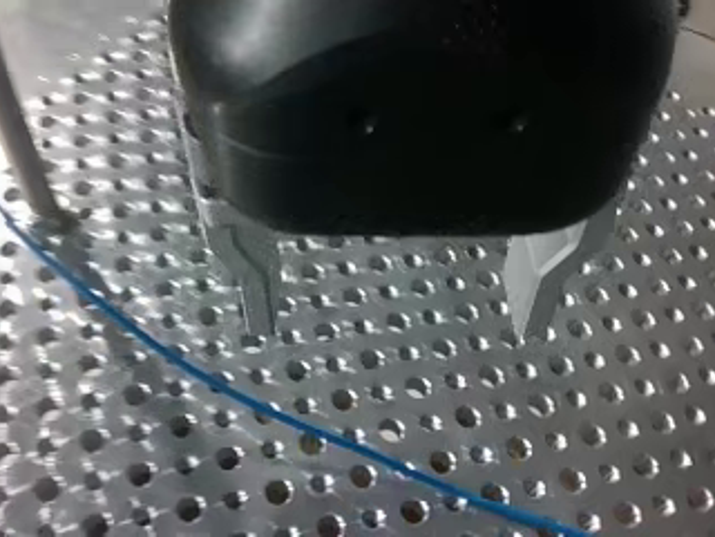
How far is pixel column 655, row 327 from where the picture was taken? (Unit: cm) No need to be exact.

27 centimeters.

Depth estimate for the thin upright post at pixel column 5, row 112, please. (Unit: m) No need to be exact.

0.22 meters.

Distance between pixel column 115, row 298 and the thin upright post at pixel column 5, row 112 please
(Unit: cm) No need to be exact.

7 centimeters.

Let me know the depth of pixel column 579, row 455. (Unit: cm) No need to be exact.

24 centimeters.

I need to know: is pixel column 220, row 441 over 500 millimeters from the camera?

No.

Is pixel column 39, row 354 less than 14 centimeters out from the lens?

No.

